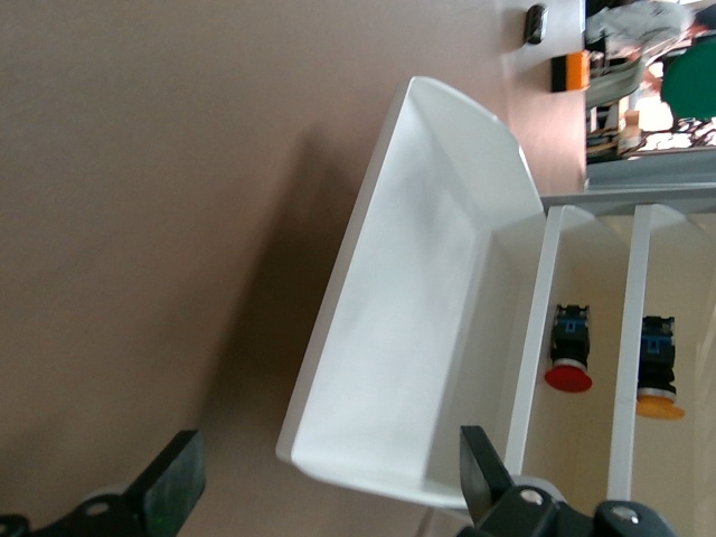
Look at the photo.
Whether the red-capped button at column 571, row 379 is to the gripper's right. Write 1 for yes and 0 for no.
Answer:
1
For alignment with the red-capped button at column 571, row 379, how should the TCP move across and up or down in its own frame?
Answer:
right by 7.5 in; down by 1.8 in
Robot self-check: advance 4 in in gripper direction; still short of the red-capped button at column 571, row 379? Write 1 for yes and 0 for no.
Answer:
1
